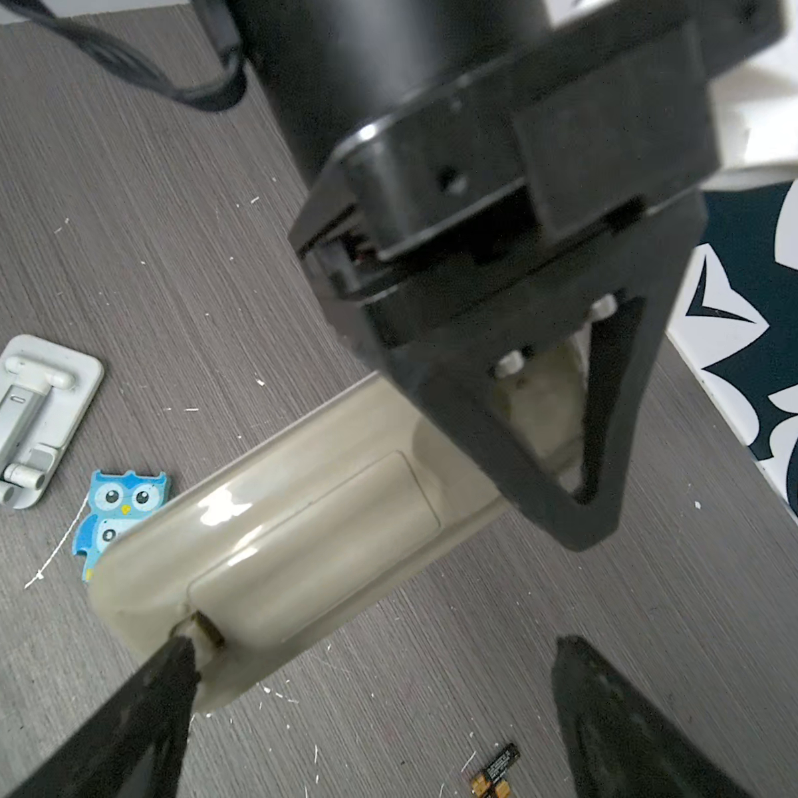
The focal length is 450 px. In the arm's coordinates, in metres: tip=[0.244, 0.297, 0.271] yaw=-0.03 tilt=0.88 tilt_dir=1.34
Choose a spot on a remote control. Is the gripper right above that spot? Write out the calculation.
Remote control: at (295, 526)
Going straight down, the gripper lands at: (289, 616)
Gap right in the picture ≈ -0.018 m
Gap up in the picture ≈ 0.025 m
Picture right, in the arm's axes = (cos(yaw), sin(yaw)) = (cos(-0.03), sin(-0.03)) = (1.000, -0.030)
Picture up, in the arm's axes = (-sin(yaw), cos(yaw)) = (0.030, 1.000)
Move = gap right * picture right + gap up * picture up = -0.018 * (1.000, -0.030) + 0.025 * (0.030, 1.000) = (-0.017, 0.026) m
Target = tip + move = (0.244, 0.297) + (-0.017, 0.026) = (0.227, 0.323) m
Length of the move = sqrt((-0.017)^2 + 0.026^2) = 0.031 m
Lined up (within 0.02 m)? 0.031 >= 0.02, so no
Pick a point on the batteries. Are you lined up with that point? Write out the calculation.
Batteries: at (495, 767)
Going straight down, the gripper lands at: (289, 616)
Gap right in the picture ≈ 0.156 m
Gap up in the picture ≈ -0.096 m
Picture right, in the arm's axes = (cos(yaw), sin(yaw)) = (cos(-0.03), sin(-0.03)) = (1.000, -0.030)
Picture up, in the arm's axes = (-sin(yaw), cos(yaw)) = (0.030, 1.000)
Move = gap right * picture right + gap up * picture up = 0.156 * (1.000, -0.030) + (-0.096) * (0.030, 1.000) = (0.153, -0.101) m
Target = tip + move = (0.244, 0.297) + (0.153, -0.101) = (0.397, 0.196) m
Length of the move = sqrt(0.153^2 + (-0.101)^2) = 0.183 m
Lined up (within 0.02 m)? 0.183 >= 0.02, so no
